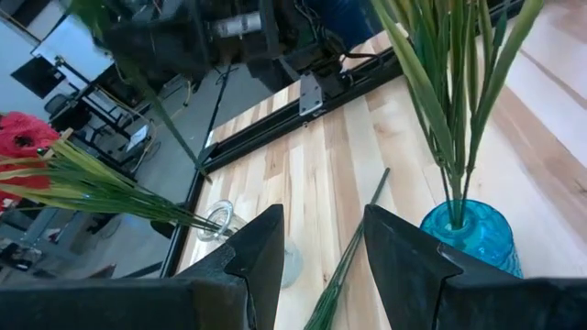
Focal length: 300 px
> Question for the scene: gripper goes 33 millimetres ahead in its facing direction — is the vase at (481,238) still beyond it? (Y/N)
Y
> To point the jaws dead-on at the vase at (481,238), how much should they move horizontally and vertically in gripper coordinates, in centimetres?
Move 11.3 centimetres to the right and 5.6 centimetres down.
